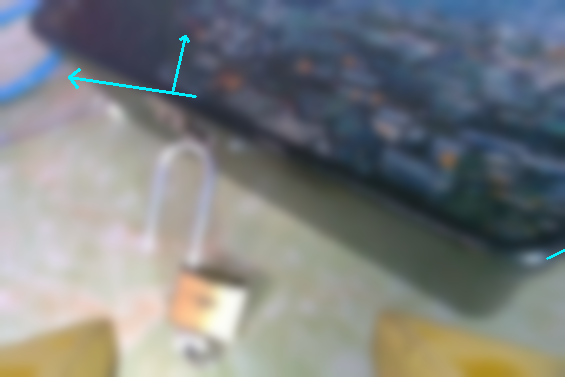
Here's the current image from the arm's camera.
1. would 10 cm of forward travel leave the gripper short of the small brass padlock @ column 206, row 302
No
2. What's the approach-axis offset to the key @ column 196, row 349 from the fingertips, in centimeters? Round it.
6
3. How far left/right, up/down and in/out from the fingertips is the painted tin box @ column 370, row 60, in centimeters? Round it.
right by 4, up by 5, forward by 5
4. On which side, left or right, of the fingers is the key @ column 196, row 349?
left
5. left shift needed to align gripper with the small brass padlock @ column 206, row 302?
Yes
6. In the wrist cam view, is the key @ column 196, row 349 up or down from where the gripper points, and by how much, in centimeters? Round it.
down by 8
